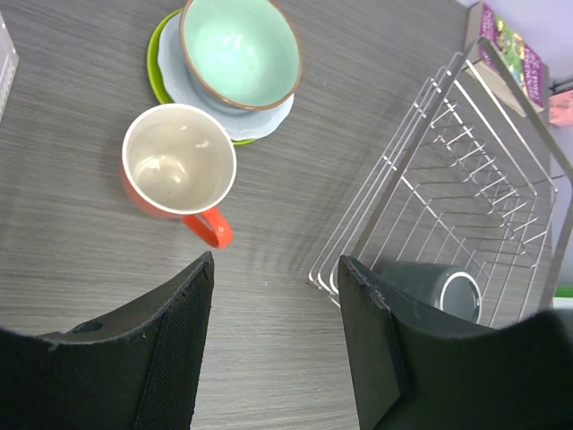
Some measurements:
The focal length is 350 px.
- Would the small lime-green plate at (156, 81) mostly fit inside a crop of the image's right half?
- No
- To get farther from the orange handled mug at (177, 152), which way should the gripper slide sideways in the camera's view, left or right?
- Right
